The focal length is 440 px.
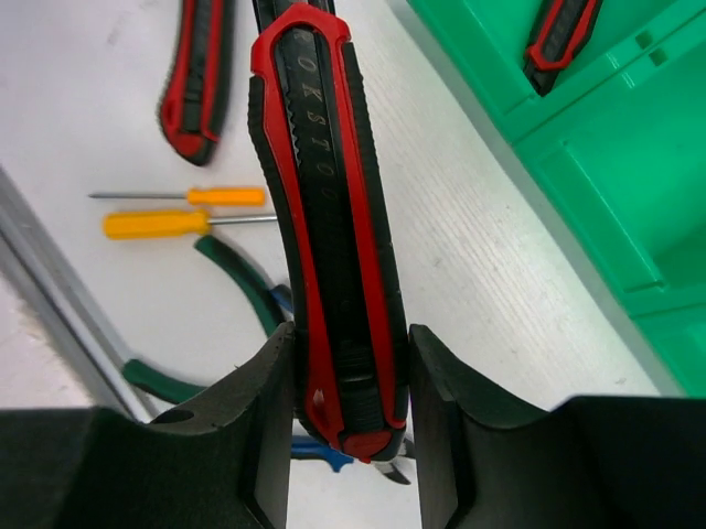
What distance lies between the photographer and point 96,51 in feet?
0.911

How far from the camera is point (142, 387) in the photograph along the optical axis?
0.283 meters

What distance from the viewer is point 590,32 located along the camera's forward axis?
0.243 meters

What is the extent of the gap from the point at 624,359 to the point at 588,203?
0.116 meters

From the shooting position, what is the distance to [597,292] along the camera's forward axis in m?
0.274

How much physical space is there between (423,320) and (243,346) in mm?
121

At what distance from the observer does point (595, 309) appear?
27.5cm

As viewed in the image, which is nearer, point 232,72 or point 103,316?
point 232,72

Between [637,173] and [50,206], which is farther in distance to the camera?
[50,206]

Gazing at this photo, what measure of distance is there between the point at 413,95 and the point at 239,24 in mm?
118

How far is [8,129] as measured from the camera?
0.286 m

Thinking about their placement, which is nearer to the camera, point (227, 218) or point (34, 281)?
point (227, 218)

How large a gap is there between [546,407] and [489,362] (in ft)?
0.161

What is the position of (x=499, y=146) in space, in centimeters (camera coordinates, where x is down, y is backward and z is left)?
(-7.5, -26.8, -8.7)

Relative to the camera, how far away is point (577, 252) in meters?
0.272

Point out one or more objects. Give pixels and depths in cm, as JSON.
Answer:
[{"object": "red-and-black utility knife", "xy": [332, 211], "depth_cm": 11.8}, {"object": "thin orange-handled screwdriver", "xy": [226, 197], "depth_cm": 27.4}]

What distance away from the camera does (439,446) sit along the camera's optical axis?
3.11 inches

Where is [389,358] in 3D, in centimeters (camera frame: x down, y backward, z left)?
(2.7, -12.9, -0.9)
